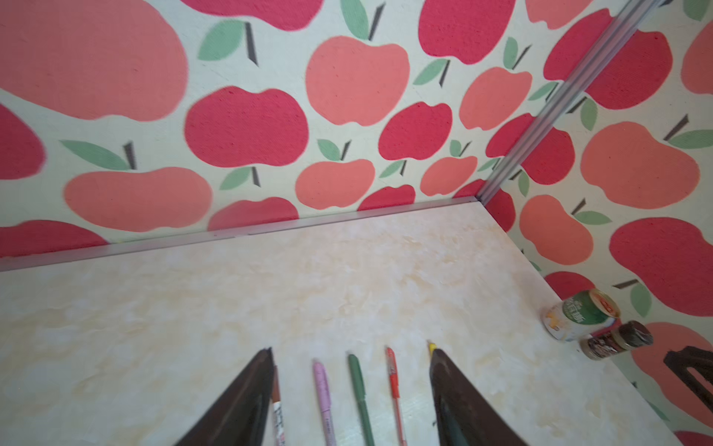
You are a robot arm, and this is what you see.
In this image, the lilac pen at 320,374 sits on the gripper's left.
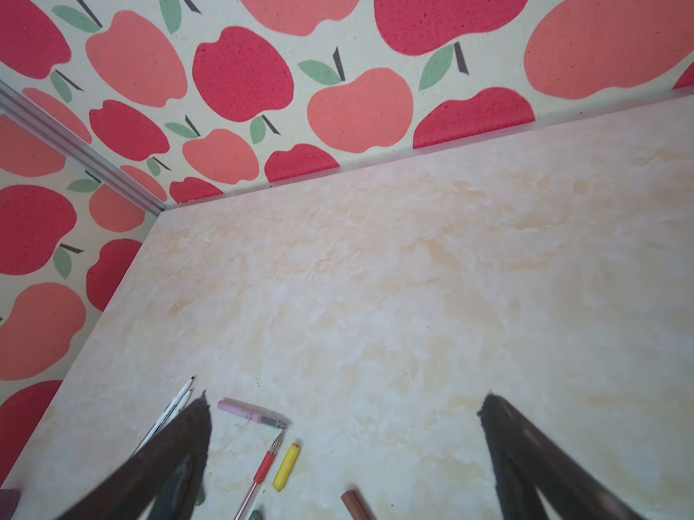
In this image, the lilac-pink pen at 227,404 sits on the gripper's left.
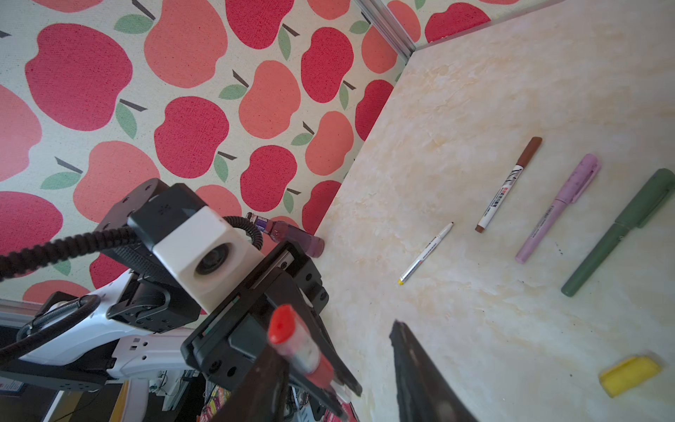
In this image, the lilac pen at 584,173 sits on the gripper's right.
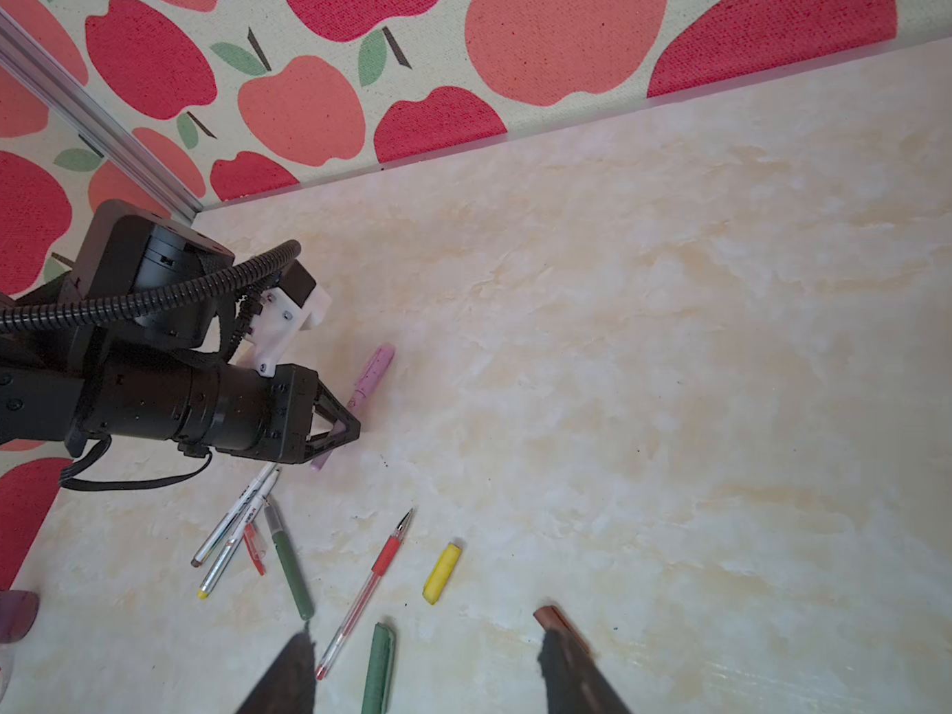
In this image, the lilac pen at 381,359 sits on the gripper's left.
